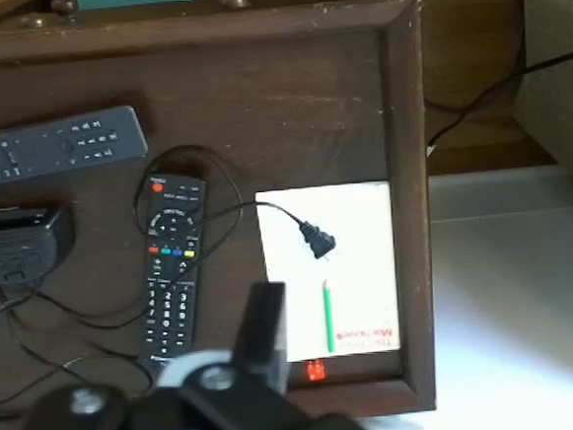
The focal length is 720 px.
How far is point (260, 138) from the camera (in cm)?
64.6
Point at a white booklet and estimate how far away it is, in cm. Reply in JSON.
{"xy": [357, 283], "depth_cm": 70.8}
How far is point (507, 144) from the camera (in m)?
1.36
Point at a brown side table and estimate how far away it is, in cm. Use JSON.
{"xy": [298, 106], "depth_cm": 63.5}
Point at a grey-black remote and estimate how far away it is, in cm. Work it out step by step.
Pixel: (46, 148)
Edge pixels: (40, 123), (50, 173)
Size in the image = √((50 − 40)² + (173 − 123)²) = 51 px
Physical size ≈ 4.4 cm
Distance = focal length × physical size ÷ size in the image = 720 × 4.4 ÷ 51 = 62.1 cm
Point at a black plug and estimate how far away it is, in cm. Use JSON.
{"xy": [317, 241], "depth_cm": 68.1}
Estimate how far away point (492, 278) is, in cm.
102.7
